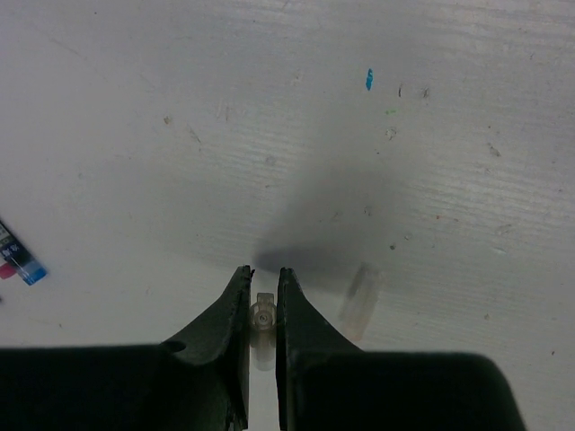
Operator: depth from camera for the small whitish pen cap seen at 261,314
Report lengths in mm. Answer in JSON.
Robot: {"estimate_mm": 118}
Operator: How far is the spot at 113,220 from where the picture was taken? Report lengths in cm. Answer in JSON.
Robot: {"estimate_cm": 16.6}
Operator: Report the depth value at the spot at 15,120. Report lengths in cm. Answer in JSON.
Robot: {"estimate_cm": 15.3}
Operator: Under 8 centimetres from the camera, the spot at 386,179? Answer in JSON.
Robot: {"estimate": false}
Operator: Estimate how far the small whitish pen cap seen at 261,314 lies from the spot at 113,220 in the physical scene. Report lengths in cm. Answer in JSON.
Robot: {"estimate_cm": 9.4}
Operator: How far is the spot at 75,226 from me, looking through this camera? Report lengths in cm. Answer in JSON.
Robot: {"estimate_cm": 17.3}
